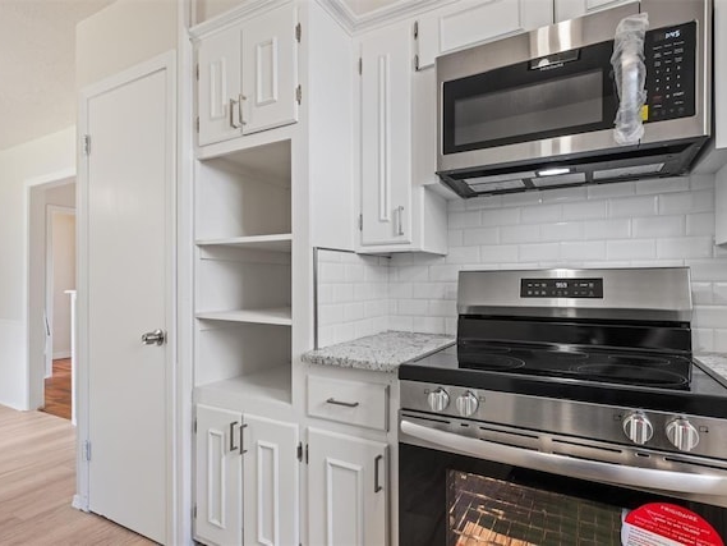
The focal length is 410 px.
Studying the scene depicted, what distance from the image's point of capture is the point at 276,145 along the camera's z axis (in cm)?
164

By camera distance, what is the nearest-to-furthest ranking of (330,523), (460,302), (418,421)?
1. (418,421)
2. (330,523)
3. (460,302)

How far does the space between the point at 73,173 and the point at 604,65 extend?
3.91 m

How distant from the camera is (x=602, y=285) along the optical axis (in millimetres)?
1438

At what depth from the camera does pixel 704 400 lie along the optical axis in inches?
33.6

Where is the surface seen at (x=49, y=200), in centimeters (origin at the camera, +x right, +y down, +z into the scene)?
(-336, -78, 447)

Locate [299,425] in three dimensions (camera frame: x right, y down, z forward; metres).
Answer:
(-0.23, 0.55, 1.49)

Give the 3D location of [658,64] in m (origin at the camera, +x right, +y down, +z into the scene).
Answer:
(0.84, -0.59, 1.15)

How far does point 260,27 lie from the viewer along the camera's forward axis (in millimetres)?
1615

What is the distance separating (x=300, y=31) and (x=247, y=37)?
0.27 metres

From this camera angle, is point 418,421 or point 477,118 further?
point 477,118

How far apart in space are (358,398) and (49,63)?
2.87 meters

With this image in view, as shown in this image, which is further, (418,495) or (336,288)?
(336,288)

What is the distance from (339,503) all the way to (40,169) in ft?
13.4

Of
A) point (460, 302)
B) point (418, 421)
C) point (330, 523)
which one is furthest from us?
point (460, 302)

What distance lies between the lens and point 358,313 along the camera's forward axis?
5.81 ft

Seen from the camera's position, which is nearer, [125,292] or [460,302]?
[460,302]

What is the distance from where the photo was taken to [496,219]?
1.75 metres

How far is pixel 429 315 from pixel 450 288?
0.52 feet

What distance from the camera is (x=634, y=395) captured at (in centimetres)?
91

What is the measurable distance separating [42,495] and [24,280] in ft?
7.87

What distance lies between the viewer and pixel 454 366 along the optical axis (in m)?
1.18

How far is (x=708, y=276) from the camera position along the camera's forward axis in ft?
4.60
